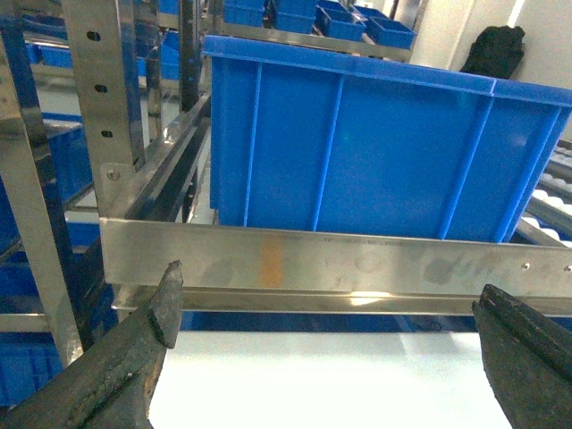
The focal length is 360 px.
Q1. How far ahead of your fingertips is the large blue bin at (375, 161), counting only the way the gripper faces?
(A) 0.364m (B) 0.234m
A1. B

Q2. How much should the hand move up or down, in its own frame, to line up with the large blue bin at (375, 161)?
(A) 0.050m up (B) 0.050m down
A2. B

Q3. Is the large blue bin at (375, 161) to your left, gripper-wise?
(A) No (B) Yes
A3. A

